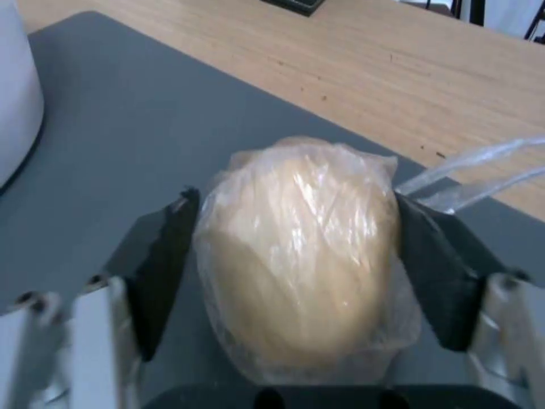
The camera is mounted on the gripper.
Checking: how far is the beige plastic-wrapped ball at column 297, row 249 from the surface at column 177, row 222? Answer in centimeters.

4.9 cm.

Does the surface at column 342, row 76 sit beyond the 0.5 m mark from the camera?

No.

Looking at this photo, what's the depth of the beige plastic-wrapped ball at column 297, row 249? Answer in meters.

0.096 m.

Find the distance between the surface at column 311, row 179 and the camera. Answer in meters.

0.105 m.

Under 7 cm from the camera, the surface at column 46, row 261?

No.

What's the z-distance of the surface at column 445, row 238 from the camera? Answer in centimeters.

9.3 cm.

